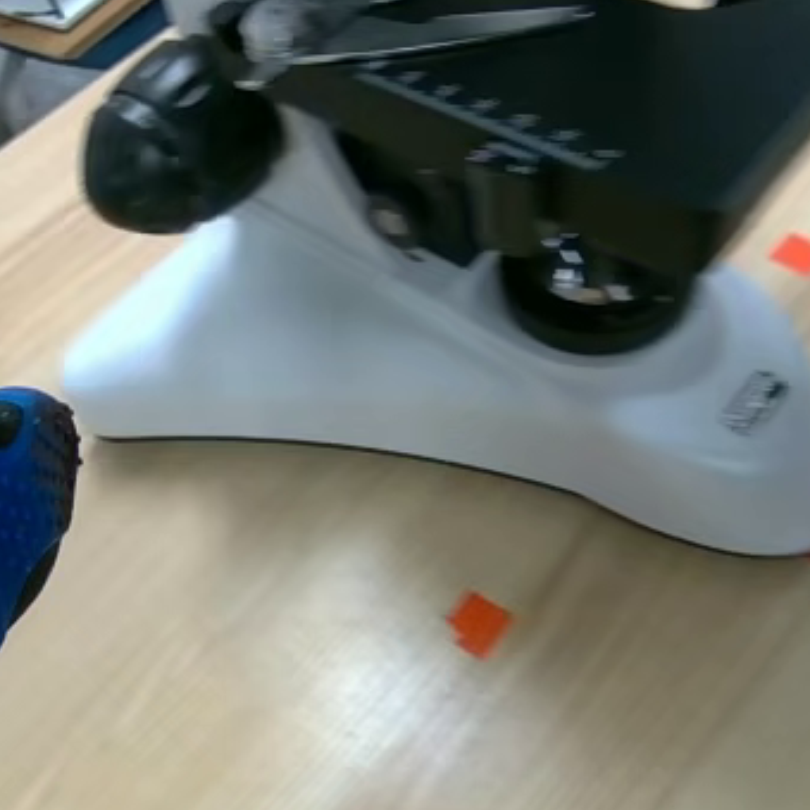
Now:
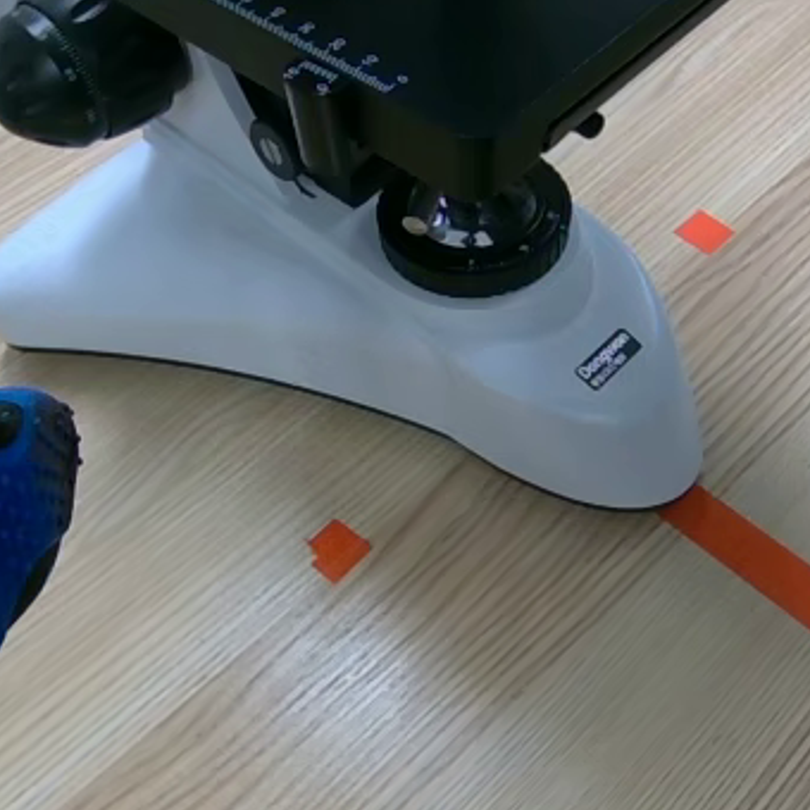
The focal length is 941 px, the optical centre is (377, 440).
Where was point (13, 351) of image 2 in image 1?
[102, 442]
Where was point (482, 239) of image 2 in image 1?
[619, 294]
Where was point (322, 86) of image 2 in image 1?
[520, 167]
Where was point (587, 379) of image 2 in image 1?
[731, 426]
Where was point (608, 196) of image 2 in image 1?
hidden
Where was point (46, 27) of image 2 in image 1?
[146, 114]
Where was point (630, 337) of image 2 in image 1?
[776, 379]
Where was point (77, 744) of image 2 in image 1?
out of view
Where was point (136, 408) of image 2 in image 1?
[241, 491]
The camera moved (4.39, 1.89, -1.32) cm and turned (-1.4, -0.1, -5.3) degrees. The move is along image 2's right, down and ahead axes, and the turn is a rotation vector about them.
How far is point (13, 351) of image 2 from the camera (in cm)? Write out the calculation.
In image 1: (102, 442)
Lens distortion: small
With the camera's turn undone = (102, 442) rotated by (1.4, 0.1, 5.3) degrees = (106, 394)
Shift in x = 106 − 13 = 93 px
Pixels from centre = 106 − 377 = -271 px
Depth = (focal length × move right − pixels from centre × move ahead) ÷ shift = (941 × 4.39 − (-271) × (-1.32)) ÷ 93 = (4130.99 − 357.72) ÷ 93 = 3773.27 ÷ 93 = 40.6 cm
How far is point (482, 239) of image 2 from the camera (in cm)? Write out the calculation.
In image 1: (619, 294)
Lens distortion: small
With the camera's turn undone = (619, 294) rotated by (1.4, 0.1, 5.3) degrees = (635, 294)
Shift in x = 635 − 482 = 153 px
Pixels from centre = 635 − 377 = 258 px
Depth = (focal length × move right − pixels from centre × move ahead) ÷ shift = (941 × 4.39 − 258 × (-1.32)) ÷ 153 = (4130.99 − (-340.56)) ÷ 153 = 4471.55 ÷ 153 = 29.2 cm
